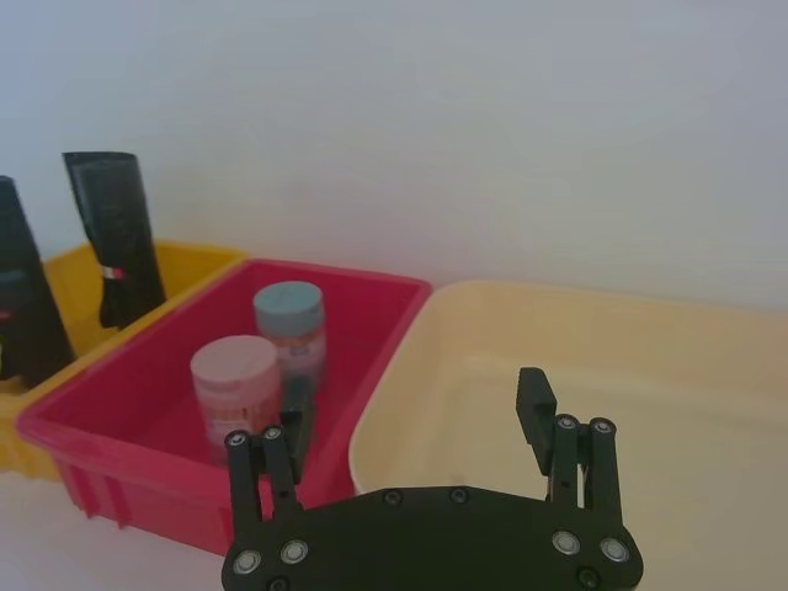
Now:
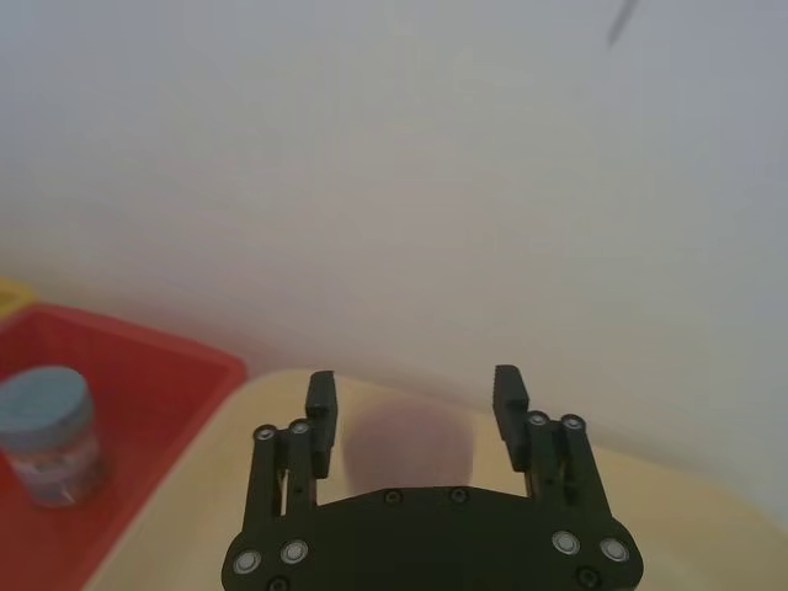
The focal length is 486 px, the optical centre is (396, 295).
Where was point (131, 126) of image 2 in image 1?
[325, 109]
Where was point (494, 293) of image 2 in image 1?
[639, 190]
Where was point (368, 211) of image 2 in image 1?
[525, 139]
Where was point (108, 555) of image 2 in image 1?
[384, 374]
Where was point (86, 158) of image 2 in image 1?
[286, 143]
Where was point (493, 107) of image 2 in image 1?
[629, 28]
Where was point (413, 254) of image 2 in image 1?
[564, 169]
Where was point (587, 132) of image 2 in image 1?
[711, 29]
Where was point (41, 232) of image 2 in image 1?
[240, 216]
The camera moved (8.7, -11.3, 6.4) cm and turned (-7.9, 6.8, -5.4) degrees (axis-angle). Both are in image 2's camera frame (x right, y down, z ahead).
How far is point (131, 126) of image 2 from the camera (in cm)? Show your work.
Same point in image 1: (325, 109)
Lens distortion: small
With the camera's turn undone = (325, 109) rotated by (7.9, -6.8, 5.4) degrees = (281, 12)
Disparity in x = 281 − 131 = 150 px
Pixels from centre = 281 − 396 = -115 px
Depth = (focal length × move right − pixels from centre × move ahead) / disparity = (486 × 8.7 − (-115) × 6.4) / 150 = (4228.2 − (-736)) / 150 = 4964.2 / 150 = 33.1 cm
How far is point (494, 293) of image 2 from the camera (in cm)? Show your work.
Same point in image 1: (639, 190)
Lens distortion: small
With the camera's turn undone = (639, 190) rotated by (7.9, -6.8, 5.4) degrees = (589, 146)
Disparity in y = 146 − 293 = -147 px
Pixels from centre = 146 − 295 = -149 px
Depth = (focal length × move down − pixels from centre × move ahead) / disparity = (486 × (-11.3) − (-149) × 6.4) / (-147) = (-5491.8 − (-953.6)) / (-147) = -4538.2 / (-147) = 30.9 cm
